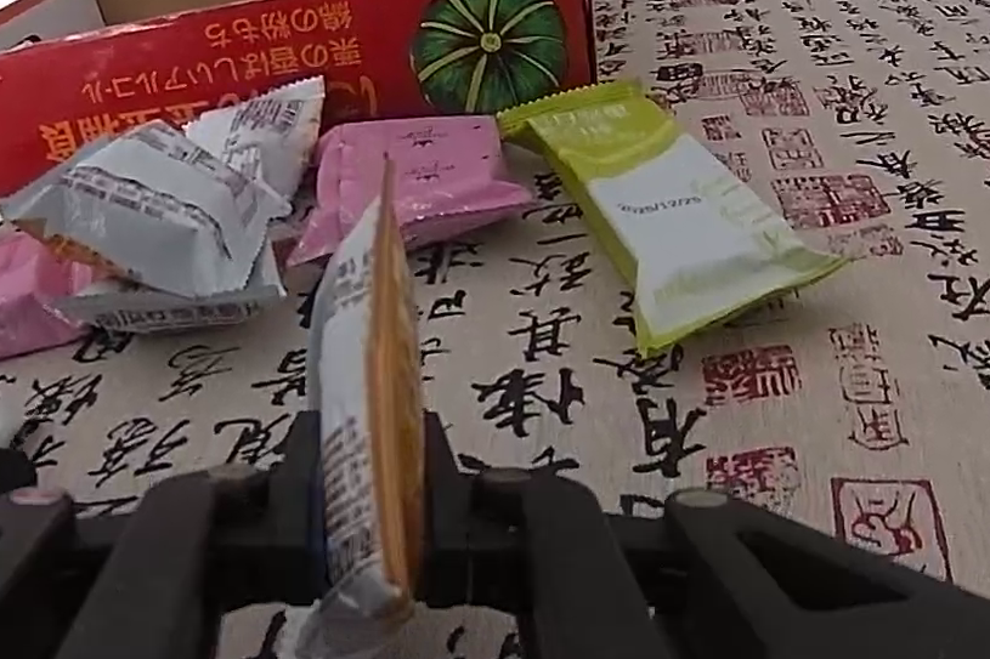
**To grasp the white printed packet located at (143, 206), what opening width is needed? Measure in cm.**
~6.1 centimeters

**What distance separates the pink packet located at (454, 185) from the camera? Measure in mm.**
~278 millimeters

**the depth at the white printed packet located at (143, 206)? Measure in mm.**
~242 millimeters

